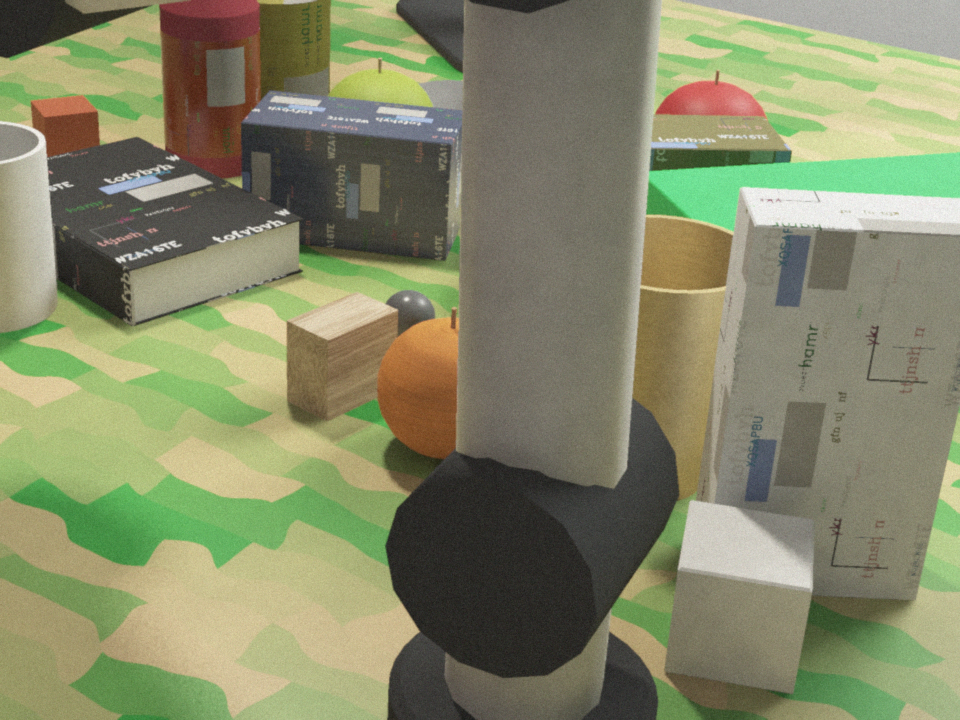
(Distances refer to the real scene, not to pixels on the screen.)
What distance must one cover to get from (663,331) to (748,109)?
1.355 ft

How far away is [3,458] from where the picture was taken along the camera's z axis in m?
0.732

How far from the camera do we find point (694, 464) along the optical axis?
72.4cm

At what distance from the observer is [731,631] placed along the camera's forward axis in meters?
0.603

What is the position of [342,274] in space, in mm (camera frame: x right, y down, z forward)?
(-82, -51, 934)

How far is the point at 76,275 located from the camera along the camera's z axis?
888mm

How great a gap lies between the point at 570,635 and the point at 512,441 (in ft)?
0.209

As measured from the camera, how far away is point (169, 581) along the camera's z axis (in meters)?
0.654

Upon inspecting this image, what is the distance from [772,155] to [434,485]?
52.2 centimetres

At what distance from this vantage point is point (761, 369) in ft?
2.030

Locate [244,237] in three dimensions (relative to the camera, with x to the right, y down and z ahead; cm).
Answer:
(-13.4, -7.0, 89.2)

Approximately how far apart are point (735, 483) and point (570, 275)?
218 millimetres

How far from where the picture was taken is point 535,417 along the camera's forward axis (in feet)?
1.563

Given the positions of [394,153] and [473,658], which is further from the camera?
[394,153]

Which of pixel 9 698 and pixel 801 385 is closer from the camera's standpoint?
pixel 9 698

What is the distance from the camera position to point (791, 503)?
64.8 cm

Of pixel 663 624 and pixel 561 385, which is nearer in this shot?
pixel 561 385

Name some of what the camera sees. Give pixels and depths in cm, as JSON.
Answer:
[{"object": "cube", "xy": [741, 597], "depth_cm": 59.5}, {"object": "box", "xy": [358, 171], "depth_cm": 94.1}]
